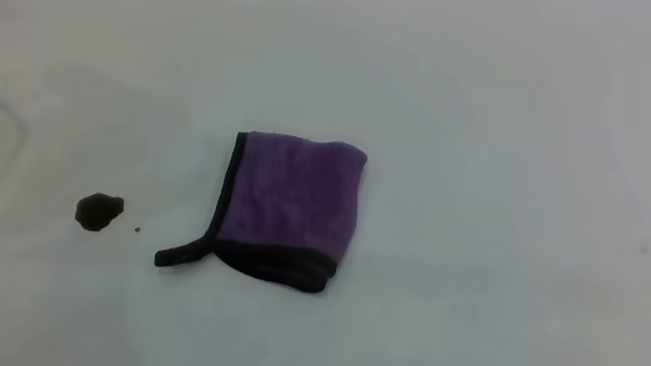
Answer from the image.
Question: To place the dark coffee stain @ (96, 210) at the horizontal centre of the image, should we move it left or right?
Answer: right

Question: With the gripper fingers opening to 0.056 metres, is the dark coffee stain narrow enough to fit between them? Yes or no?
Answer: Yes

